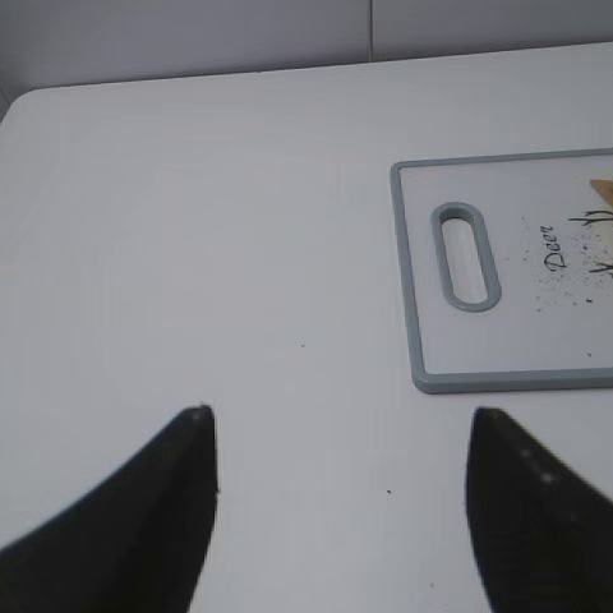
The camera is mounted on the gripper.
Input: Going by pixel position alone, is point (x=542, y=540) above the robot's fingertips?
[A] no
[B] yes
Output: [A]
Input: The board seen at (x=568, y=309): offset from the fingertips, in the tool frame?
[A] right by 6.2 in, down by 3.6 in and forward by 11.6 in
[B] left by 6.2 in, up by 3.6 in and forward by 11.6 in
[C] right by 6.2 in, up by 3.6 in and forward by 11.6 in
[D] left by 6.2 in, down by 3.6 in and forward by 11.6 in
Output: [A]
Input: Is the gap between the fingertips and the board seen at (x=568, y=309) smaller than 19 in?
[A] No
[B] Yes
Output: [B]
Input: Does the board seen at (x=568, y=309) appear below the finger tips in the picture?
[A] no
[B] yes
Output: [A]
